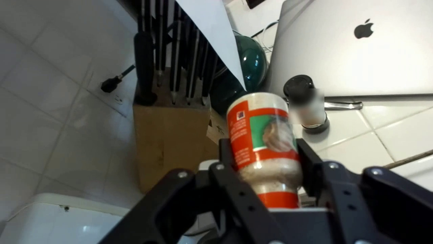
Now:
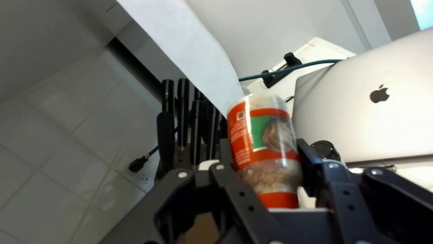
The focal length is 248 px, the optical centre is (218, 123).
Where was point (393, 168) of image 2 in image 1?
[360, 105]
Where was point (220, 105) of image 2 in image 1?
[206, 31]
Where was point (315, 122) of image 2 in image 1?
[296, 52]
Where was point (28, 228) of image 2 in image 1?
[1, 146]
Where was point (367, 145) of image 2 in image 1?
[342, 81]
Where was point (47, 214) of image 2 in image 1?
[19, 133]
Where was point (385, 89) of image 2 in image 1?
[370, 24]
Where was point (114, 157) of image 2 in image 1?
[83, 76]
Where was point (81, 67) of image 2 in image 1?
out of view
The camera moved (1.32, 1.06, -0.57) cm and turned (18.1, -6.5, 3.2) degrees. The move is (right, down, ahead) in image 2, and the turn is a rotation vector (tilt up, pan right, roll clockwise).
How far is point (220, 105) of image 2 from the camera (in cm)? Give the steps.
Match in image 1: (206, 31)
Lens distortion: small
With the camera's turn undone = (206, 31) rotated by (-18.1, 6.5, -3.2) degrees = (232, 113)
Shift in x = 232 - 220 = 12 px
Pixels from centre = 232 - 218 = 14 px
Depth = (focal length * move right - pixels from centre * move ahead) / shift = (248 * 1.32 - 14 * (-0.57)) / 12 = (327.36 - (-7.98)) / 12 = 335.34 / 12 = 27.9 cm
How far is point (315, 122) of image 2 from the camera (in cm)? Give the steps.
Match in image 1: (296, 52)
Lens distortion: small
With the camera's turn undone = (296, 52) rotated by (-18.1, 6.5, -3.2) degrees = (322, 126)
Shift in x = 322 - 315 = 7 px, too small to triangulate
Estimated depth ≈ 52.5 cm
